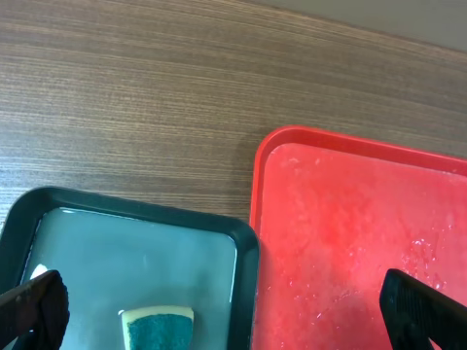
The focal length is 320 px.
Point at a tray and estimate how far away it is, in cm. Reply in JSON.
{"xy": [140, 254], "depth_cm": 26.9}
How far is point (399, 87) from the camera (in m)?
0.39
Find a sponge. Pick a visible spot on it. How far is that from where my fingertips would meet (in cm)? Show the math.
Where the fingertips would meet: pixel (220, 287), depth ≈ 9.5 cm
Sponge: pixel (158, 326), depth ≈ 23.0 cm
Ahead = object depth − fingertip depth = 23.0 − 9.5 = 13.5 cm
Right of the fingertips ≈ -4.7 cm
Down from the fingertips ≈ 7.7 cm
Distance = √(ahead² + right² + down²) = √(13.5² + (-4.7)² + 7.7²) = 16.2 cm
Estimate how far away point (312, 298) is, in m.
0.29
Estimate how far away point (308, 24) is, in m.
0.39
